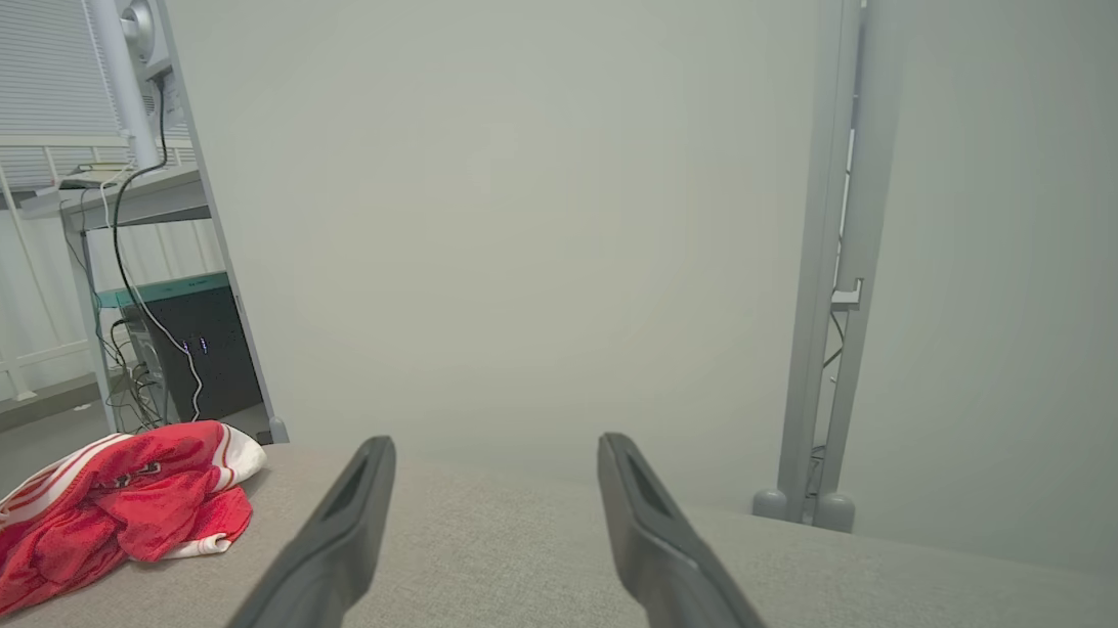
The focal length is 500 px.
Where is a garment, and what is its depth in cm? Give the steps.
Position in the image: (111, 508)
Endpoints: (80, 449), (115, 567)
Apparent size = √((115 - 80)² + (567 - 449)²) = 123 px
Actual size ≈ 9.6 cm
Depth = focal length × actual size / apparent size = 500 × 9.6 / 123 = 39.0 cm
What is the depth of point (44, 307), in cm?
171.1
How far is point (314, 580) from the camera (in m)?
0.072
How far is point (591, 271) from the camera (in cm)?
64.0
